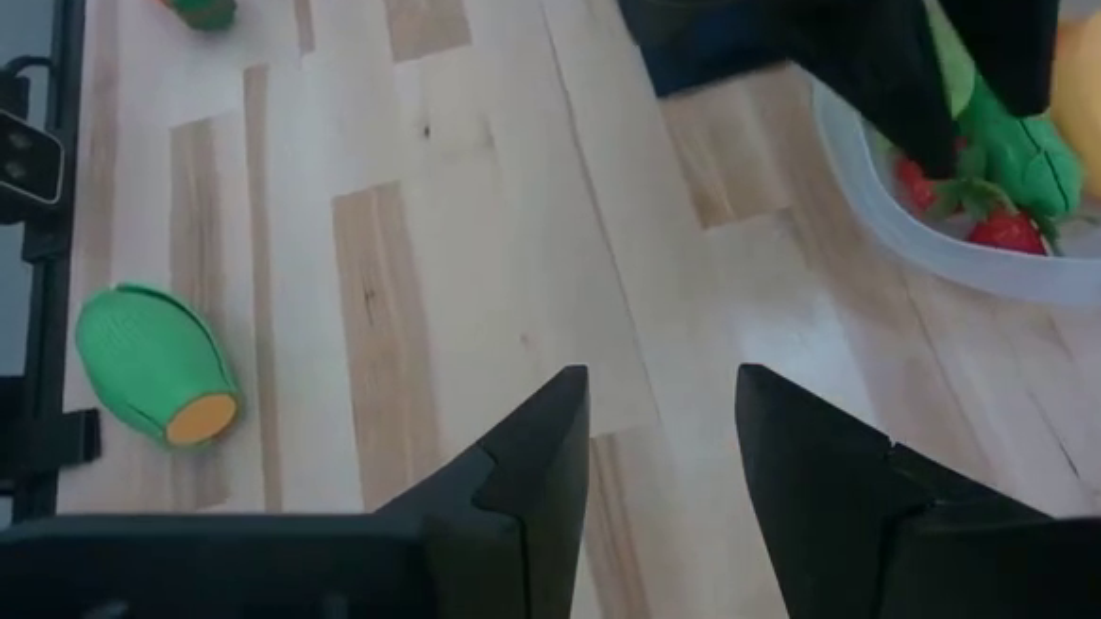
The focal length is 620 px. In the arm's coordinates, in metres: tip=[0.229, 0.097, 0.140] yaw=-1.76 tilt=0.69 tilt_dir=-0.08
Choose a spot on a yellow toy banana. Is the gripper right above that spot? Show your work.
Yellow toy banana: pixel (1098, 116)
Spot straight below the gripper: (667, 448)
Gap right in the picture ≈ 0.187 m
Gap up in the picture ≈ 0.131 m
Picture right, in the arm's axes = (cos(yaw), sin(yaw)) = (cos(-1.76), sin(-1.76)) = (-0.188, -0.982)
Picture up, in the arm's axes = (-sin(yaw), cos(yaw)) = (0.982, -0.188)
Move = gap right × picture right + gap up × picture up = 0.187 × (-0.188, -0.982) + 0.131 × (0.982, -0.188) = (0.093, -0.208) m
Target = tip + move = (0.229, 0.097) + (0.093, -0.208) = (0.322, -0.111) m
Distance to move = √(0.093² + (-0.208)²) = 0.228 m
Lined up (within 0.02 m)? 0.228 ≥ 0.02, so no
